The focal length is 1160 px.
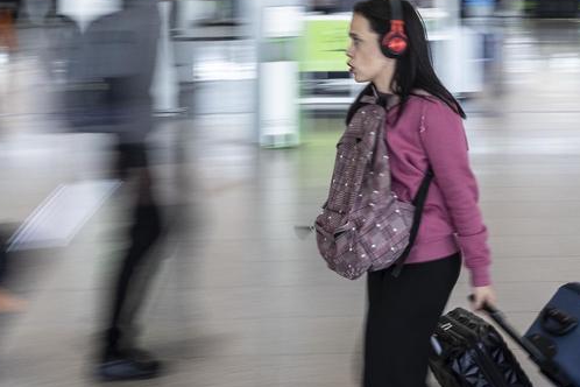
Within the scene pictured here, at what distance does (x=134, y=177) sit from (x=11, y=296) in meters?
0.85

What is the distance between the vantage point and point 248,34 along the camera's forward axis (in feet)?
35.9

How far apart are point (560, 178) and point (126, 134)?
514 cm

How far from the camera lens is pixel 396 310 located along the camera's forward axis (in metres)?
3.33

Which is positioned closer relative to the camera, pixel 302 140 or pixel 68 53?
pixel 68 53

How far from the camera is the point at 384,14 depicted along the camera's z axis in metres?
3.20

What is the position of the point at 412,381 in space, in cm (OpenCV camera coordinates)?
(36, 54, 339)

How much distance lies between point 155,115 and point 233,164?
4977mm

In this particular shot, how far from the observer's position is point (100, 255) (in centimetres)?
666

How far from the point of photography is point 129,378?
4630 mm

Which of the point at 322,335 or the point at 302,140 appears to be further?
the point at 302,140

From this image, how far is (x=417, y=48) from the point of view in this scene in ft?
10.6

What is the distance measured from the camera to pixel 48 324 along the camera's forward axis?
212 inches

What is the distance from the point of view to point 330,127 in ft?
38.8

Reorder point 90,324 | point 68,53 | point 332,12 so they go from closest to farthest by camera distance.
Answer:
point 68,53
point 90,324
point 332,12

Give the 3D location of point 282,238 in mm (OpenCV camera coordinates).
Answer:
(-43, 263, 6959)

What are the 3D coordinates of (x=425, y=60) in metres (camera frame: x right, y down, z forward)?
(0.38, -0.38, 3.25)

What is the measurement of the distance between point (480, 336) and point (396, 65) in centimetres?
103

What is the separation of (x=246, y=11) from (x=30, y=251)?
6.54 m

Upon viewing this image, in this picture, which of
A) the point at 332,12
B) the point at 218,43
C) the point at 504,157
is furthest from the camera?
the point at 218,43

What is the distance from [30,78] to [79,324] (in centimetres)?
1273

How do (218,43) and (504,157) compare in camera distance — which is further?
(218,43)

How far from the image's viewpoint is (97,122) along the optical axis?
447 centimetres
